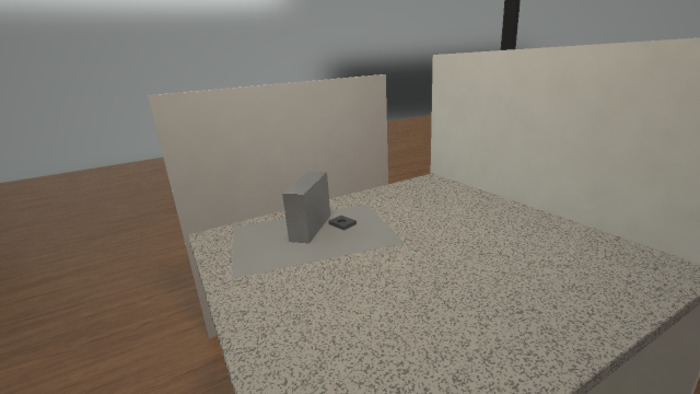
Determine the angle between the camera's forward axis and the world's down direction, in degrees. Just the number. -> 69
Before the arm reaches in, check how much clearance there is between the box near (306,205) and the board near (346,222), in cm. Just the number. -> 1.4
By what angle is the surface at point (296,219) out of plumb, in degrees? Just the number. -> 0
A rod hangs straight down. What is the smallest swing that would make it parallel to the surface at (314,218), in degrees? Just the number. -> 0
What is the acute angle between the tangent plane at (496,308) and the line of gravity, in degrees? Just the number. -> 90
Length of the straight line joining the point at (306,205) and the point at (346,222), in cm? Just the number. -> 15.3
